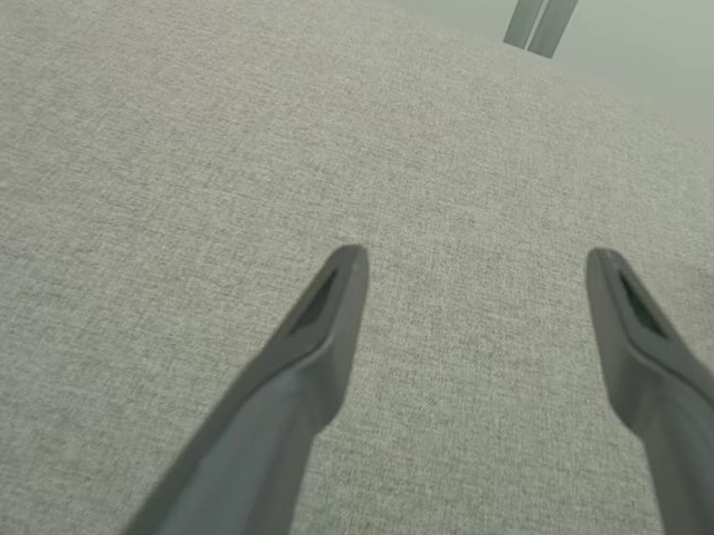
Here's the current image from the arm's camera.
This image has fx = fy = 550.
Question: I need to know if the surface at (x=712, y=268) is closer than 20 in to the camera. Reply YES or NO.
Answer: YES

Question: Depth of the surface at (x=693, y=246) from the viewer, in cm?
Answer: Roughly 26.0 cm from the viewpoint.

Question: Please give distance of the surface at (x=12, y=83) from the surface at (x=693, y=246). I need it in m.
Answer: About 0.331 m.

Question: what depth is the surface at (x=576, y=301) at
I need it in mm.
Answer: 221 mm from the camera.

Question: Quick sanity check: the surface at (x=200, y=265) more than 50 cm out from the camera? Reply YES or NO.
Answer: NO

